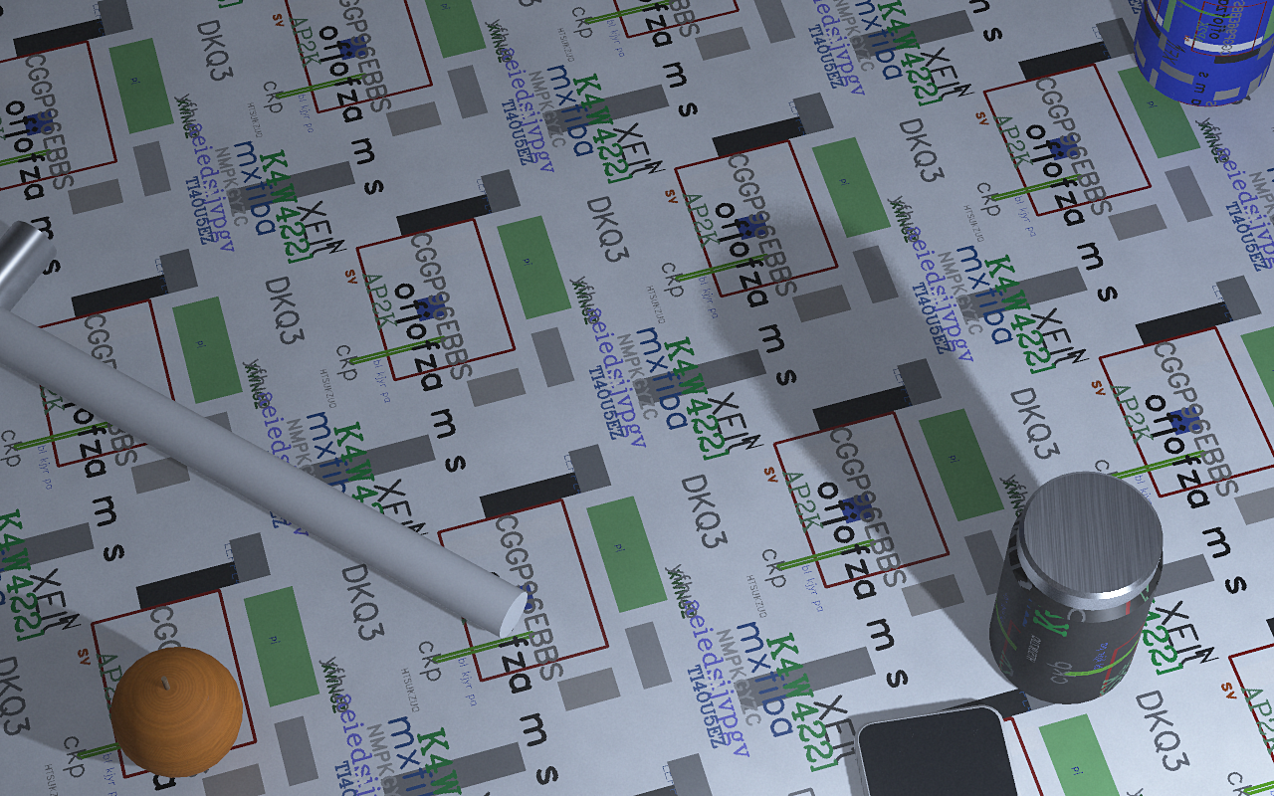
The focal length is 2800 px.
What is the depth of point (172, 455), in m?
1.368
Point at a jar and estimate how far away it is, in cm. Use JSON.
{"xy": [1076, 587], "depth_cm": 121.4}
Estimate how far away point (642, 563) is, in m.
1.351
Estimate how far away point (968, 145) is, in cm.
146.9
